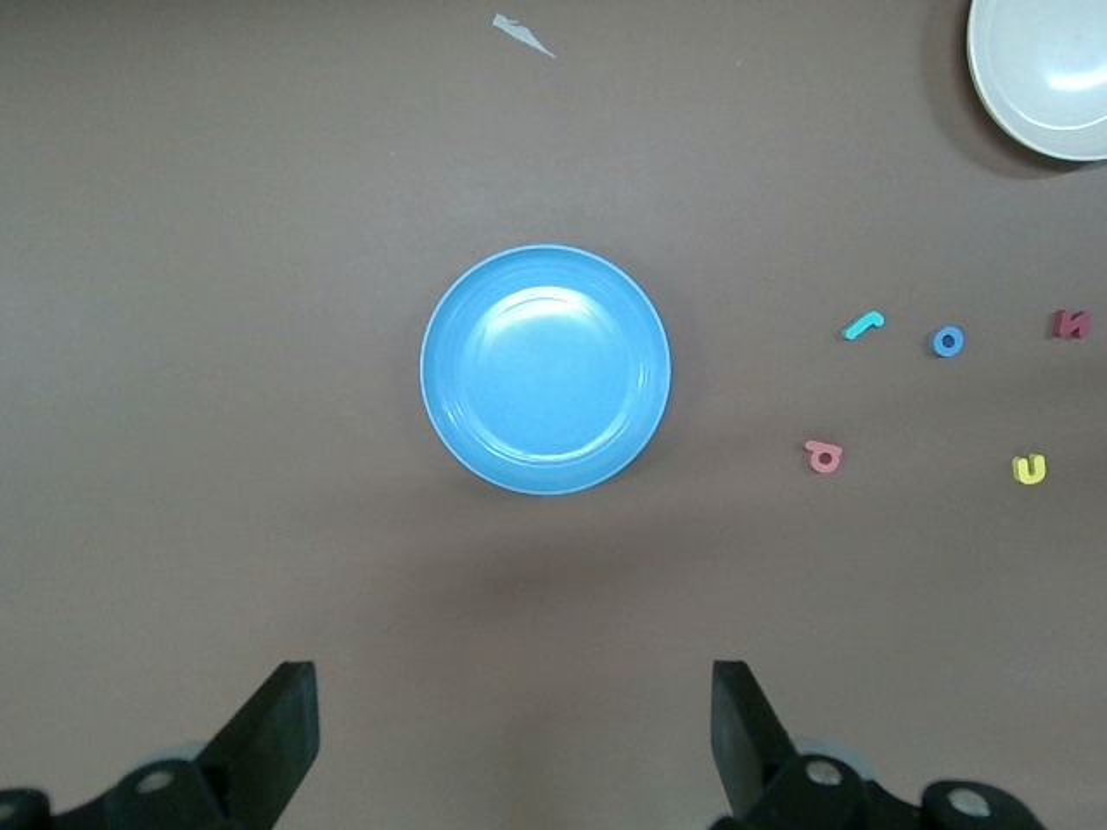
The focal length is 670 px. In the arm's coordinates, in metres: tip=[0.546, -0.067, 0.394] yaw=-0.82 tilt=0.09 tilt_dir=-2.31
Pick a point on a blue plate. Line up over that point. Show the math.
Blue plate: pixel (543, 367)
Where the gripper would land: (542, 414)
Gap right in the image ~ 0.002 m
Gap up in the image ~ 0.039 m
Image right, in the arm's axes = (cos(yaw), sin(yaw)) = (cos(-0.82), sin(-0.82)) = (0.682, -0.731)
Image up, in the arm's axes = (-sin(yaw), cos(yaw)) = (0.731, 0.682)
Move = gap right * image right + gap up * image up = 0.002 * (0.682, -0.731) + 0.039 * (0.731, 0.682) = (0.030, 0.025) m
Target = tip + move = (0.546, -0.067) + (0.030, 0.025) = (0.576, -0.042) m
Distance to move = sqrt(0.030**2 + 0.025**2) = 0.039 m
Lined up to begin with (within 0.02 m)? 0.039 >= 0.02, so no
